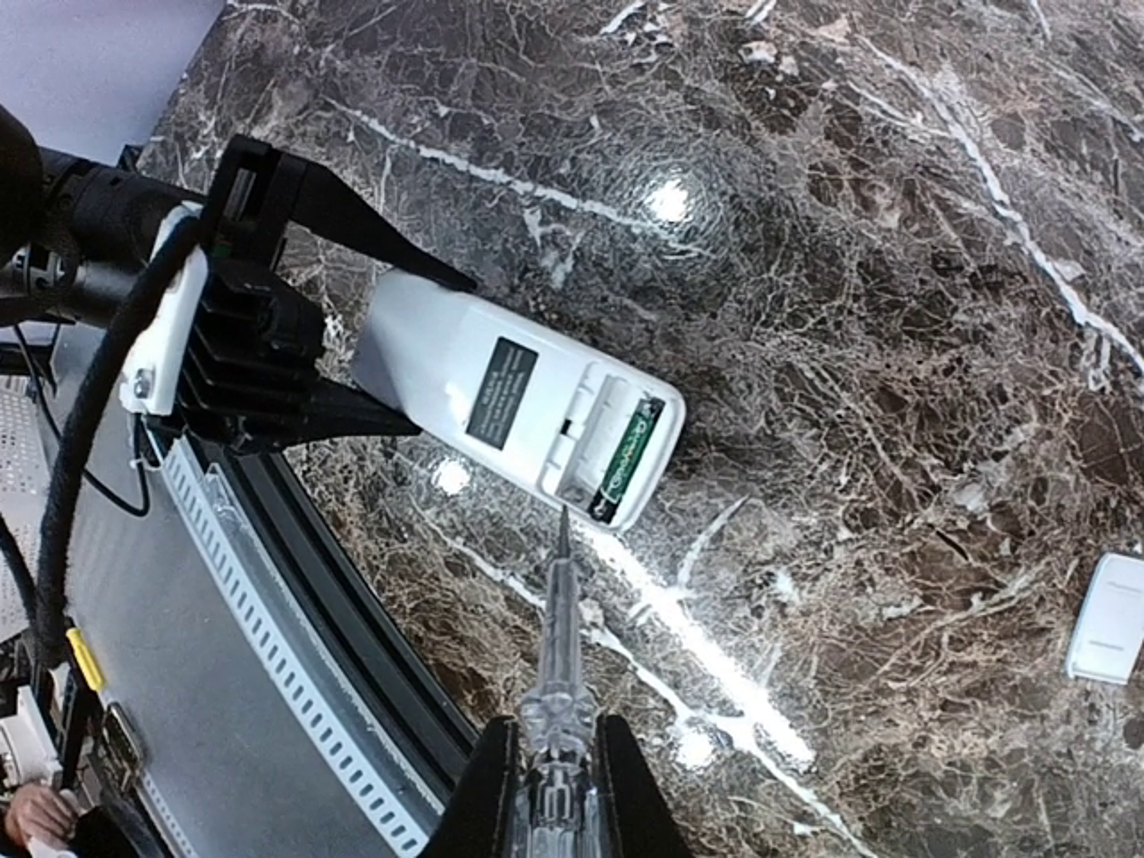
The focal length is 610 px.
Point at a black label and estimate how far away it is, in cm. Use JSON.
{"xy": [510, 367], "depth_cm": 21.0}
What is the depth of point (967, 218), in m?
0.187
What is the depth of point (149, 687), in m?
0.457
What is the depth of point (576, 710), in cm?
8.9
